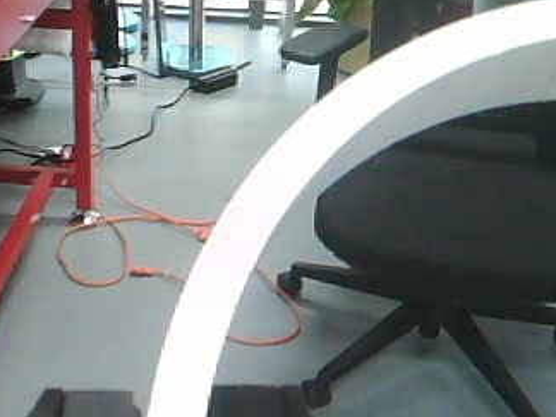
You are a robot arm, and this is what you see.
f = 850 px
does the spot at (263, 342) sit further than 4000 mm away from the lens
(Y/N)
N.
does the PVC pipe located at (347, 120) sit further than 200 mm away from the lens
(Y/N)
N.
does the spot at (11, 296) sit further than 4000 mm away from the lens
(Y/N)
N.
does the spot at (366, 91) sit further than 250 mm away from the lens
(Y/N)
N.
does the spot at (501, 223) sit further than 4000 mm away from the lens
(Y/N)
N.
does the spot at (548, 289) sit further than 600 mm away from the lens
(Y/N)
Y.
